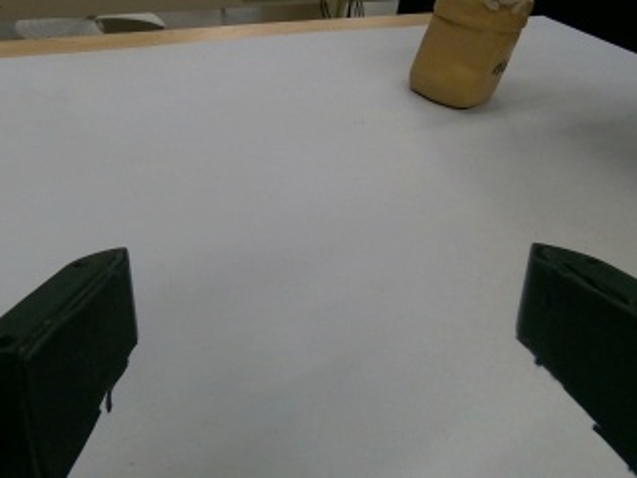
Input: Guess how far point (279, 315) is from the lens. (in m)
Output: approximately 0.183 m
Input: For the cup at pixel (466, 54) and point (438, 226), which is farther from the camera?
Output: the cup at pixel (466, 54)
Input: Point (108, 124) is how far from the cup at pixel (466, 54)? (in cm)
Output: approximately 26.2 cm
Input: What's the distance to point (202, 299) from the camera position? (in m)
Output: approximately 0.183 m
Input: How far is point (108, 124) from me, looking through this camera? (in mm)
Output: approximately 270 mm
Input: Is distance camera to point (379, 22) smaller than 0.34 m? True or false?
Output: false
